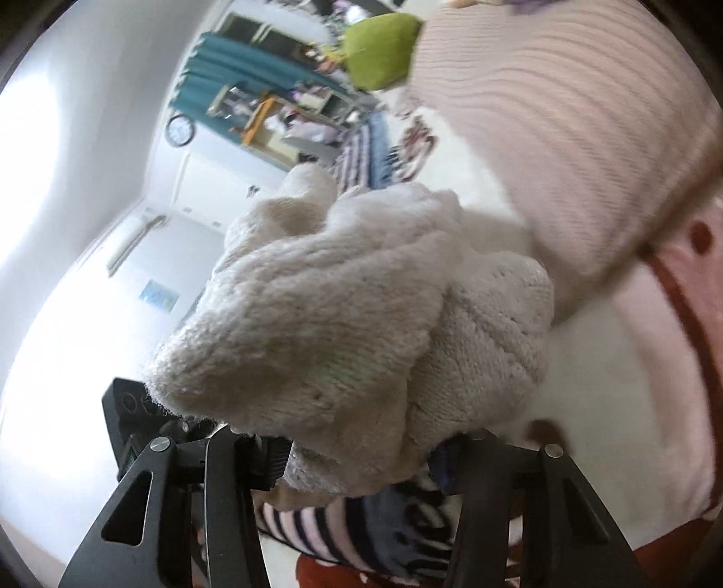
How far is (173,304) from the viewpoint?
2708 mm

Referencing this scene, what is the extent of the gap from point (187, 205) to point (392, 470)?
14.211ft

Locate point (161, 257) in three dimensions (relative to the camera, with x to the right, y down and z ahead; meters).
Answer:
(-2.494, -0.617, 2.888)

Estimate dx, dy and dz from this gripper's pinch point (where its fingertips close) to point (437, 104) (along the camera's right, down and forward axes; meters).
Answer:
(0.130, -0.360, 0.217)

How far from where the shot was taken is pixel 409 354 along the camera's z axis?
0.069m

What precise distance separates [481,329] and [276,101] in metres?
3.163

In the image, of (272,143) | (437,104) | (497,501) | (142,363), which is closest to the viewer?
(497,501)

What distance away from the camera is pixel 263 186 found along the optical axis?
10.507 feet

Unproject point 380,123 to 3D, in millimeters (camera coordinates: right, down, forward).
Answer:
(95, -689, 886)

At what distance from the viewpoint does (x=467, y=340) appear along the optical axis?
75 mm

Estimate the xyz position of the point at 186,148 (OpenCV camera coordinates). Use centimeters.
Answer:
(-218.8, -204.2, 267.9)

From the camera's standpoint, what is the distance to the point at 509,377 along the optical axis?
70 millimetres

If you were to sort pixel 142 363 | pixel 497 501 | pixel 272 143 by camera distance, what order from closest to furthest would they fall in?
pixel 497 501 < pixel 142 363 < pixel 272 143

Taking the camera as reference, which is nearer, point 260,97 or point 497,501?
point 497,501

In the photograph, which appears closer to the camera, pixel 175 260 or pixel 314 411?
pixel 314 411

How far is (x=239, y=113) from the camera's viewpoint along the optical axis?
2318mm

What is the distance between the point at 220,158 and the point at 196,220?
109.3 centimetres

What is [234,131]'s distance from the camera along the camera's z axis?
98.95 inches

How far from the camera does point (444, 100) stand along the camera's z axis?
0.322 m

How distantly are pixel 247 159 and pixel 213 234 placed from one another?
4.205ft

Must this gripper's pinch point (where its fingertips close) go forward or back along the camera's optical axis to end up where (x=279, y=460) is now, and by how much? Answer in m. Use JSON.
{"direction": "back", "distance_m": 0.051}

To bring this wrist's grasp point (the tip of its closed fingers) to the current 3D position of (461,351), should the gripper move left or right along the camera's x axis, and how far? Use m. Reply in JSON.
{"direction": "right", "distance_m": 0.029}

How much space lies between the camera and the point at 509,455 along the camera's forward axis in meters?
0.065

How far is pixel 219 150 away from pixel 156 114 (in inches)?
43.28

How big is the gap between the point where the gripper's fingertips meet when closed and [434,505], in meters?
0.128

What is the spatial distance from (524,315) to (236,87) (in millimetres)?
3379

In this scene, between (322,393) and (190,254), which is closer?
(322,393)
